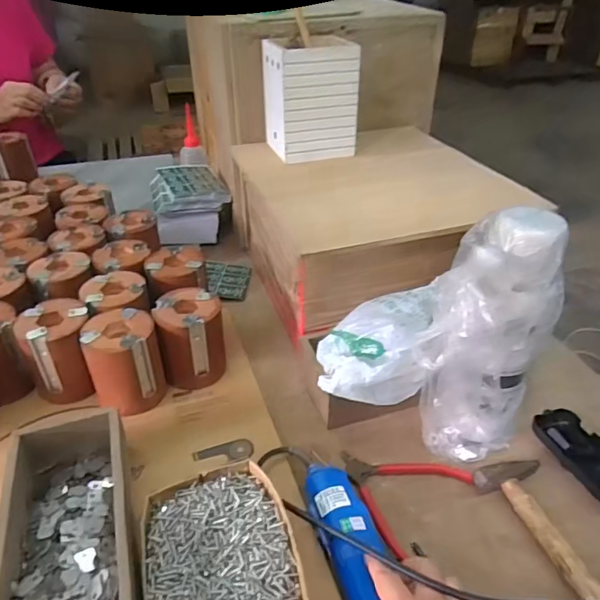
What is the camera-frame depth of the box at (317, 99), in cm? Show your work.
Opposite edges: (315, 34), (315, 160)
Physical size across the view ~ 18.1 cm
Size in the image = 160 - 34 = 126 px
Focal length ~ 500 px
Depth = focal length * physical size / size in the image = 500 * 18.1 / 126 = 71.8 cm
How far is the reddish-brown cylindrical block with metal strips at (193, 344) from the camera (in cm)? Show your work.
Opposite edges: (188, 288), (188, 390)
Physical size across the view ~ 12.6 cm
Size in the image = 390 - 288 = 102 px
Depth = focal length * physical size / size in the image = 500 * 12.6 / 102 = 61.8 cm
